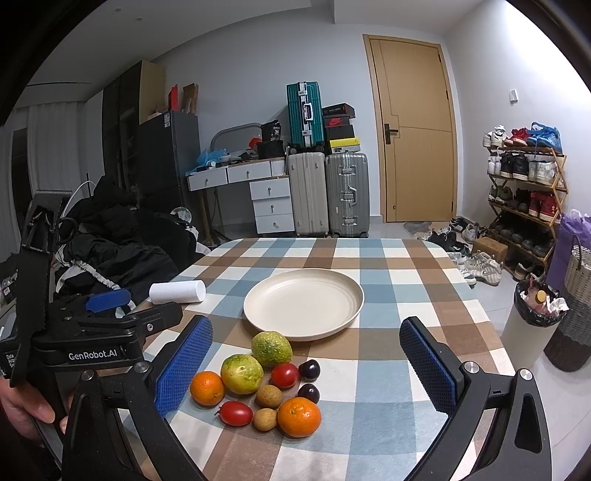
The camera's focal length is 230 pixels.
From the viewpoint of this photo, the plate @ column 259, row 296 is 0.4 meters away.
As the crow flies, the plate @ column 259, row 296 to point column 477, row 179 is 2.7 meters.
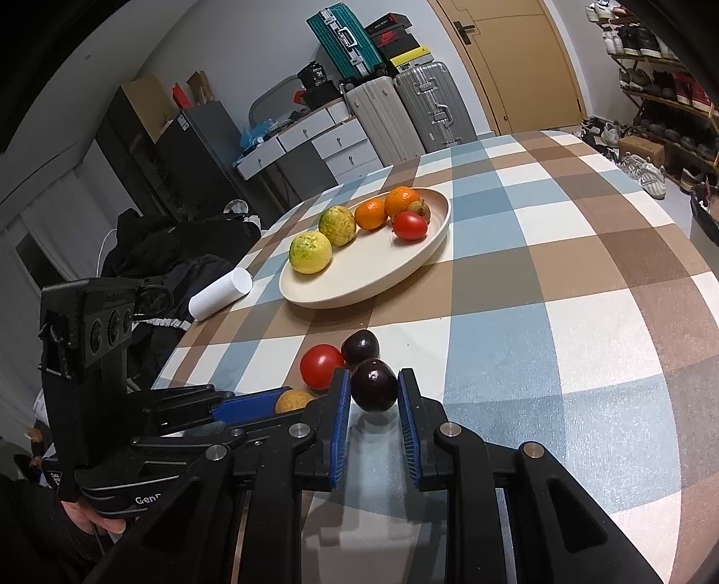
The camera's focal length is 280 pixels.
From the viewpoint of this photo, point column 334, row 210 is 0.3 meters away.
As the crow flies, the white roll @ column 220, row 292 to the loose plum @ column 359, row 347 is 0.3 meters.
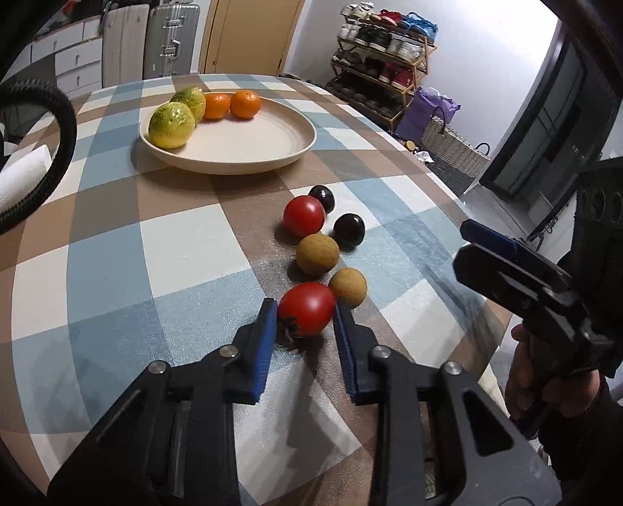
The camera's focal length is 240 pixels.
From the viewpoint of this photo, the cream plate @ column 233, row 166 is 0.2 meters away.
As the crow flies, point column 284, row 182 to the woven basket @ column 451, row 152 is 1.1 meters.
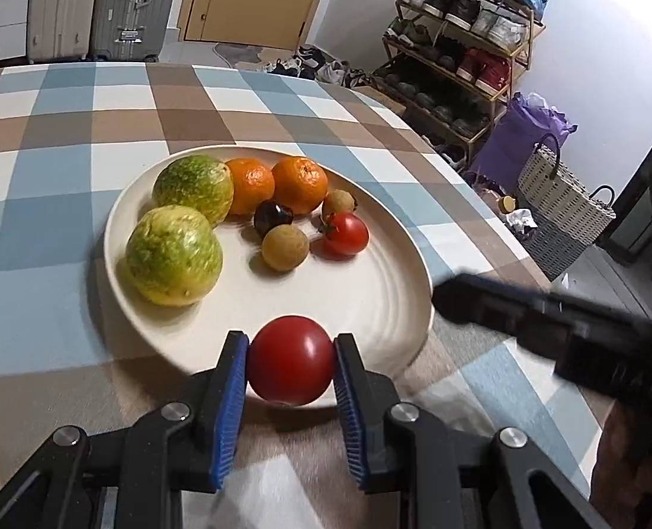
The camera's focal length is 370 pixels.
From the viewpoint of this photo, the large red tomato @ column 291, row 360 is 0.1 meters away.
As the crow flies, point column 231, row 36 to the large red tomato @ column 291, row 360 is 2.6 meters.
